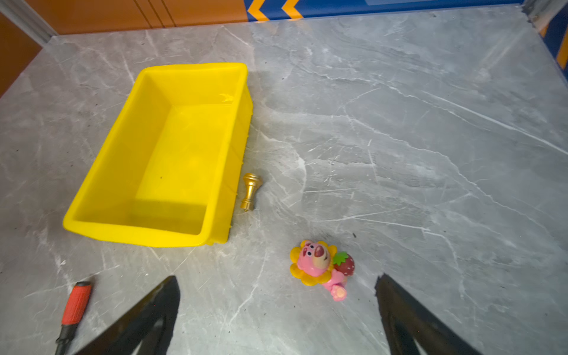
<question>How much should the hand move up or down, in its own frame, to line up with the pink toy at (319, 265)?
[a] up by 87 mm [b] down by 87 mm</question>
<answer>b</answer>
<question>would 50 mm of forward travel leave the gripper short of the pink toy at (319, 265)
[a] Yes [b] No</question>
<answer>a</answer>
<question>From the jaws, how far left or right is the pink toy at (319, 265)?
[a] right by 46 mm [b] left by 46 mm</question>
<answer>a</answer>
